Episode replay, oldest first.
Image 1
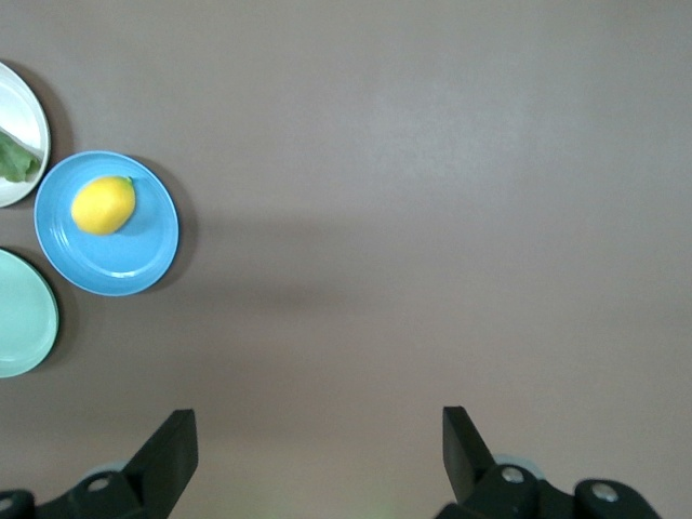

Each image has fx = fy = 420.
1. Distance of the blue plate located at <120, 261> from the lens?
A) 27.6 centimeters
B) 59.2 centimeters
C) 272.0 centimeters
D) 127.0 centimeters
B
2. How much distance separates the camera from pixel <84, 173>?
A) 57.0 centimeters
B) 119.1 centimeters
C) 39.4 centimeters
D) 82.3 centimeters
A
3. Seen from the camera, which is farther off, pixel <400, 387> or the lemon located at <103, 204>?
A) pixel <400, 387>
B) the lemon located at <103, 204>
A
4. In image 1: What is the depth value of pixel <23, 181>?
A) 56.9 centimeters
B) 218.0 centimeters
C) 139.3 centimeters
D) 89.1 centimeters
A
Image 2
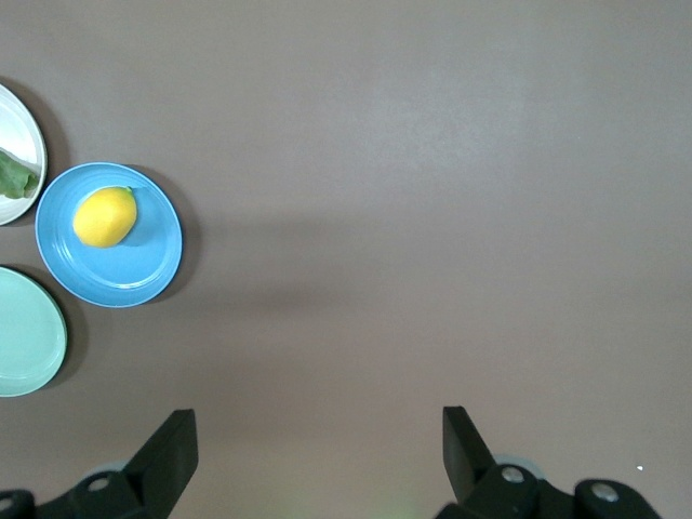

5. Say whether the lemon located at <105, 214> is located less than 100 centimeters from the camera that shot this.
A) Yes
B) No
A
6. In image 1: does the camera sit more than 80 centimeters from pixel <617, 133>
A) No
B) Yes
A
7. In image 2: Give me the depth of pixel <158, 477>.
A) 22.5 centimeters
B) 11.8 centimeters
B
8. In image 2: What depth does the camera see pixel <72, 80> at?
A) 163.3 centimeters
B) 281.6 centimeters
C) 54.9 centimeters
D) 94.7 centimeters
C
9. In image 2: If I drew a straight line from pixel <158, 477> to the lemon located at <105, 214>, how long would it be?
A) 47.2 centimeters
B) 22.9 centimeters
A
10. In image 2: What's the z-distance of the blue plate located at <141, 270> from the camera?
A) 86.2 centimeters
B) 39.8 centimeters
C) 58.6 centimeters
C
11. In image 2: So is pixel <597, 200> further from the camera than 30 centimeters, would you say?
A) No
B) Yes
B
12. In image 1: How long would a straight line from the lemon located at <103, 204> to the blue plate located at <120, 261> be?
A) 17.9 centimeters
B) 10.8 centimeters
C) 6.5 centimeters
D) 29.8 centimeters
B
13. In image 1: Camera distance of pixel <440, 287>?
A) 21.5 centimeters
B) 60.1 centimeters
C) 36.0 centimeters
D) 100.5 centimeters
B
